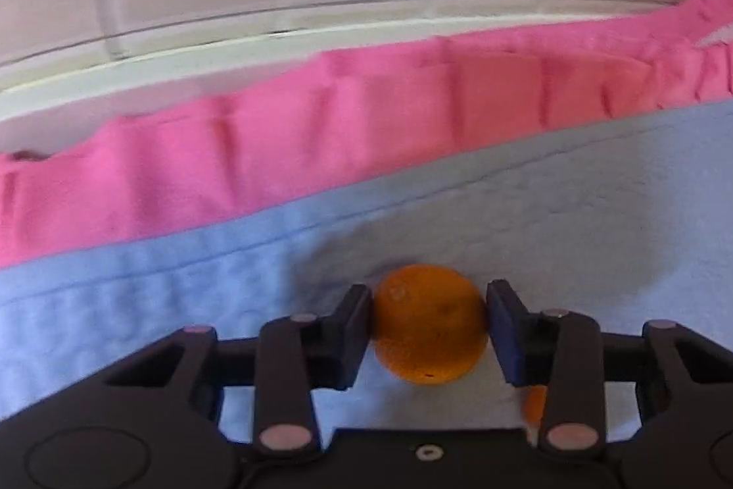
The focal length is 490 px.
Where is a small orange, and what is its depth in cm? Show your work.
Position in the image: (428, 314)
Endpoints: (430, 264), (430, 384)
Apparent size = 384 - 264 = 120 px
Real size ≈ 3.8 cm
Distance from the camera = focal length × real size / apparent size = 490 × 3.8 / 120 = 15.5 cm
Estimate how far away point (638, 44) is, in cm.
27.9
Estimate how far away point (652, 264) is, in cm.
22.5
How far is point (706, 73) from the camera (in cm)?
30.2
